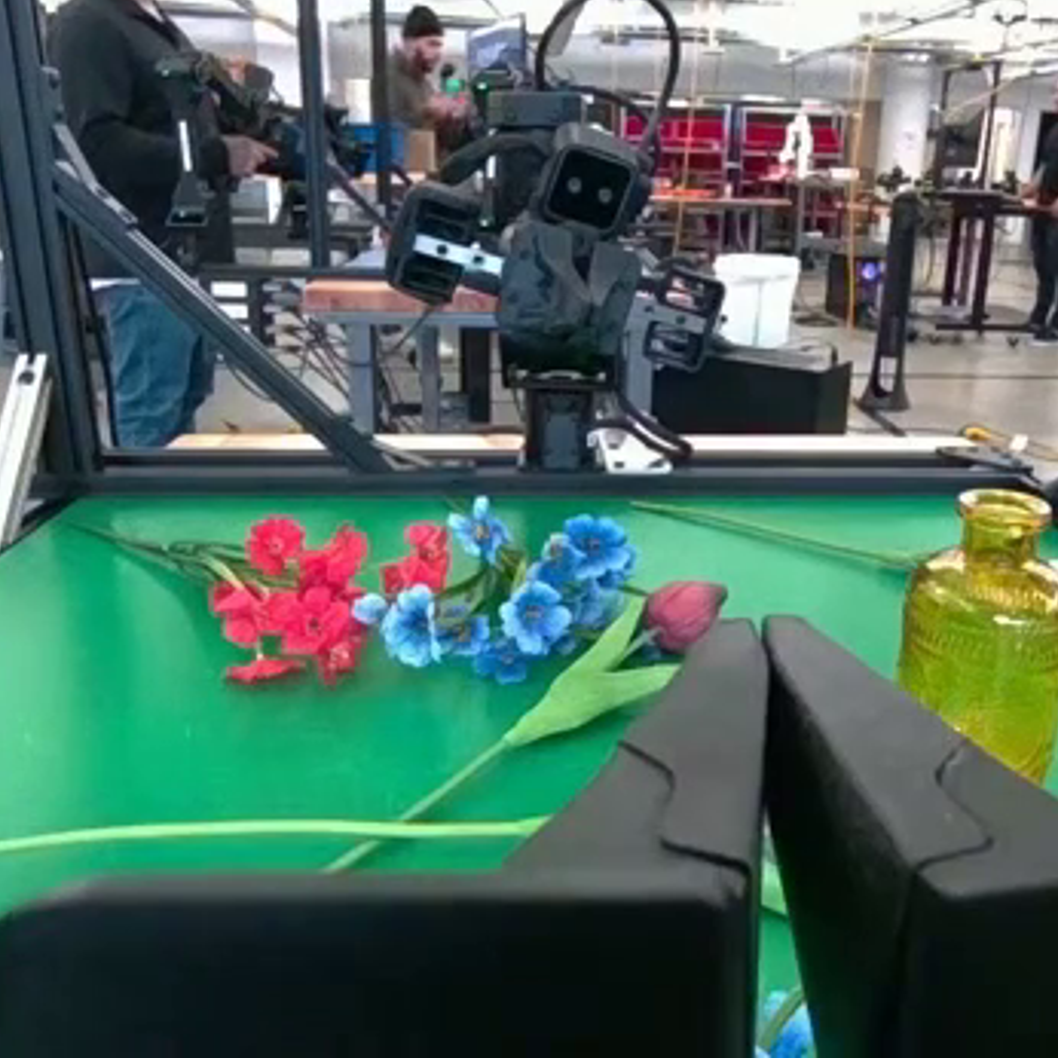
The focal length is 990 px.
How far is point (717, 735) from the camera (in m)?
0.075
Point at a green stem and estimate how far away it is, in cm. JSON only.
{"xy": [197, 830], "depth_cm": 36.8}
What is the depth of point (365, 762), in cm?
41.7
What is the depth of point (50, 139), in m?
0.657
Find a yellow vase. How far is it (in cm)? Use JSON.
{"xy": [992, 603], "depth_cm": 36.9}
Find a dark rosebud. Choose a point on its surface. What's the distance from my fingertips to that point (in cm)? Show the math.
Where the fingertips would meet: at (734, 673), depth ≈ 10.9 cm
Dark rosebud: at (686, 603), depth ≈ 50.8 cm
Forward = object depth − fingertip depth = 50.8 − 10.9 = 39.9 cm
Right of the fingertips ≈ 1.4 cm
Down from the fingertips ≈ 3.2 cm
Straight-line distance = √(forward² + right² + down²) = √(39.9² + 1.4² + 3.2²) = 40.1 cm
